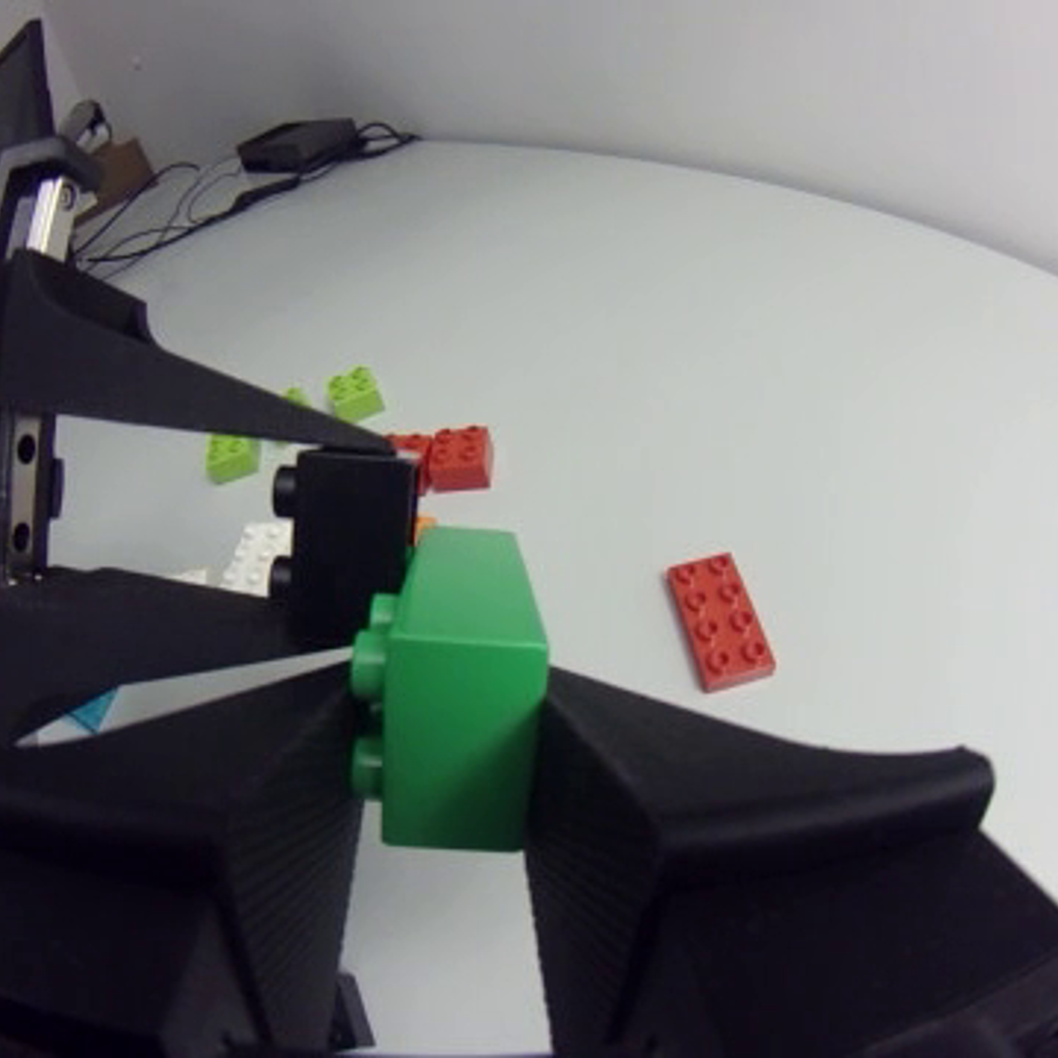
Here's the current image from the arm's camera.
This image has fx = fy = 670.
**After exchanging the two side halves of this picture, would the left half contain the black brick near <345, 545>?**
no

**If the photo were rotated a quarter turn clockwise, would the black brick near <345, 545> end up nearer the bottom or top?**
top

